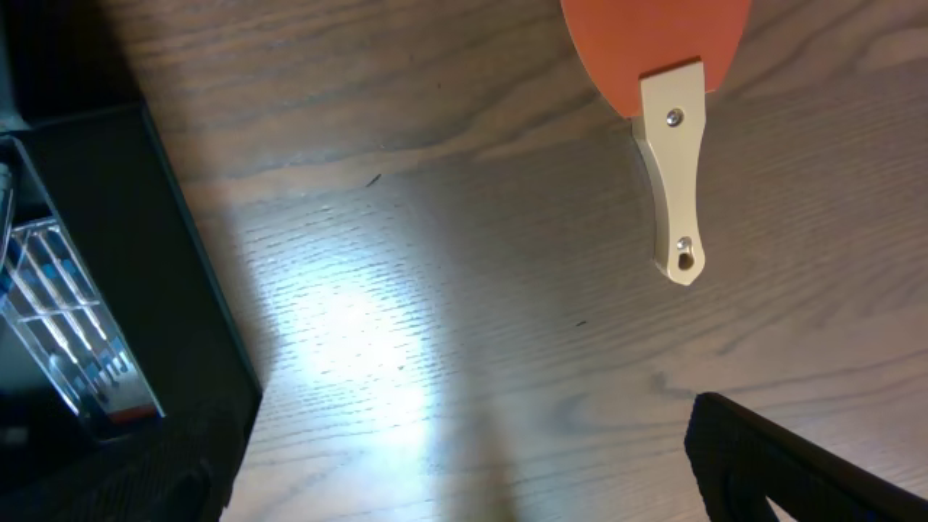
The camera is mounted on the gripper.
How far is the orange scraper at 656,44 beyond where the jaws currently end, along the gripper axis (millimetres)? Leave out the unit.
181
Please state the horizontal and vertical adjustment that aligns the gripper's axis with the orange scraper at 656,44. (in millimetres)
right by 95 and up by 72
